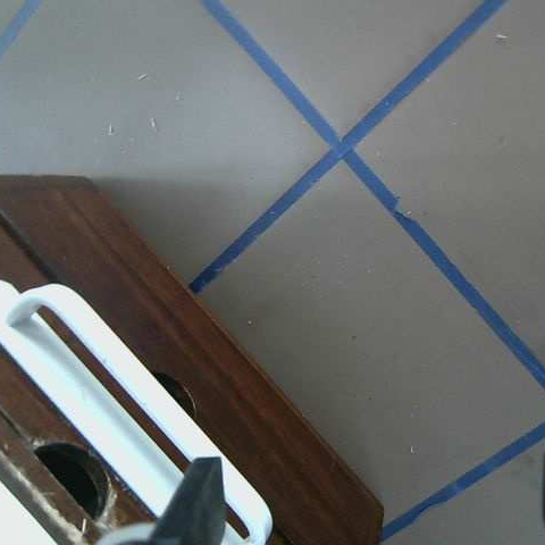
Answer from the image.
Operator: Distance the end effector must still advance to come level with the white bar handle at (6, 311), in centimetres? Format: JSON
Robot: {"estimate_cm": 8.9}
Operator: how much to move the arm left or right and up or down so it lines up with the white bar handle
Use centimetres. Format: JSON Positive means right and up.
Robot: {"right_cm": -17.0, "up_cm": 3.1}
